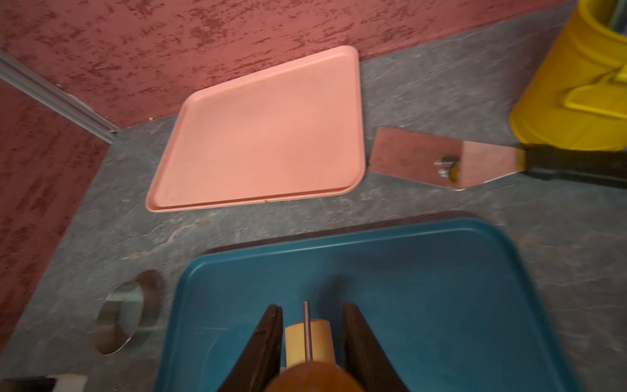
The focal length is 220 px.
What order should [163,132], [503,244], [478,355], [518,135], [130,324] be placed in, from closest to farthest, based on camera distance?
[478,355], [503,244], [518,135], [130,324], [163,132]

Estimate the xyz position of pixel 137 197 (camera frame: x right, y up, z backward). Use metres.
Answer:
(-0.332, -0.011, -0.425)

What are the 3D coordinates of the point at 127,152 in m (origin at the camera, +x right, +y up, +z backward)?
(-0.420, 0.084, -0.508)

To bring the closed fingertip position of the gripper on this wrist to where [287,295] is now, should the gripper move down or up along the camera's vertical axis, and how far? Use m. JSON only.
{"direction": "down", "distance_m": 0.059}

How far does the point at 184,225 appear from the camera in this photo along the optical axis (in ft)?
1.16

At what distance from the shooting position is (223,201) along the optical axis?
1.126 feet

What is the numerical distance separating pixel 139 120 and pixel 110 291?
42.0cm

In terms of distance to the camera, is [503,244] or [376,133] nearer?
[503,244]

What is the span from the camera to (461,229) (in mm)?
221

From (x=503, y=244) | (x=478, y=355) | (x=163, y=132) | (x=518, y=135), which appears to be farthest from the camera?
(x=163, y=132)

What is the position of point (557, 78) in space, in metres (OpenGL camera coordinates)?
(0.205, 0.087, -0.181)

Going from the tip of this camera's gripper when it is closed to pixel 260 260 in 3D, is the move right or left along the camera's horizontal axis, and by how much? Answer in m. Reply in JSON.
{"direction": "left", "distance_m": 0.062}

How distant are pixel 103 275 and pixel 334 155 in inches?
16.74

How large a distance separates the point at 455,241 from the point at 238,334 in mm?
250

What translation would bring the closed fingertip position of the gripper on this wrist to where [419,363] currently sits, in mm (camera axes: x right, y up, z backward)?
(94, -87, -94)

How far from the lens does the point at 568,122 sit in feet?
0.62

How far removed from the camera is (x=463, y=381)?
0.18m

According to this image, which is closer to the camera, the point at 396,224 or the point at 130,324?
the point at 396,224

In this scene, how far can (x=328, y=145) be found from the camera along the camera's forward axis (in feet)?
1.05

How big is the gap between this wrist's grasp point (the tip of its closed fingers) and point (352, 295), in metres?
0.15

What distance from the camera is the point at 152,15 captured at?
36.2 centimetres

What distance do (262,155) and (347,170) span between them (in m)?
0.14

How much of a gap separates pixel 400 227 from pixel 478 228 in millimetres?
71

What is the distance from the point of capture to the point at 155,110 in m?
0.55

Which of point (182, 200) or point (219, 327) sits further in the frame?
point (182, 200)

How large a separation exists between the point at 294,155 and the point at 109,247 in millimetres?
369

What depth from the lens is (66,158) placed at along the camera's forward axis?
526 millimetres
